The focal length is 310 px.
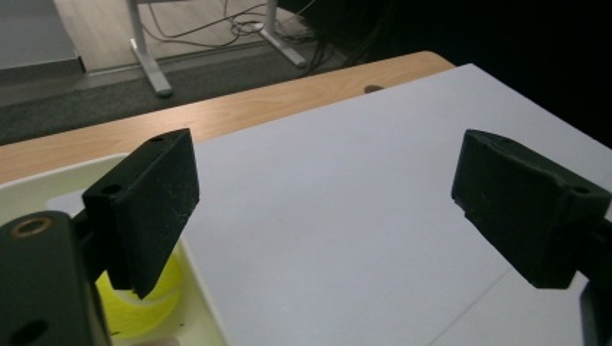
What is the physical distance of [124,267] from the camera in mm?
69

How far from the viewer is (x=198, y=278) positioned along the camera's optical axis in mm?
249

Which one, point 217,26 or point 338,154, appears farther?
point 217,26

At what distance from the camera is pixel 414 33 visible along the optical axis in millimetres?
1493

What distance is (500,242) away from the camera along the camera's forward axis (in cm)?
8.3

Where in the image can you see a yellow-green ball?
(139, 306)

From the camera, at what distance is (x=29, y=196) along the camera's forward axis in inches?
7.86

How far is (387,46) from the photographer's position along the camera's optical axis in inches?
62.51

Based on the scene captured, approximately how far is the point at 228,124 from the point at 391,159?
22.4cm

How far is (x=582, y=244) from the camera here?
0.067 m

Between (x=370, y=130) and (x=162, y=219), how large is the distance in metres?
0.385

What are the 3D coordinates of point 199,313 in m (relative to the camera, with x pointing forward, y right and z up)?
(0.242, -0.082, -0.109)

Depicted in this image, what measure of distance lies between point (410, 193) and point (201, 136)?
0.272 m

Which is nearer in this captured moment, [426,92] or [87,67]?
[426,92]

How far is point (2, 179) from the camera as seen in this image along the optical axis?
0.321 m

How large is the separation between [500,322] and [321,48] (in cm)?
198.5

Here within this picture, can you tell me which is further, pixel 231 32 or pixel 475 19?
pixel 231 32

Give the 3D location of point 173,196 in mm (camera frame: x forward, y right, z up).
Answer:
(85, -36, -6)
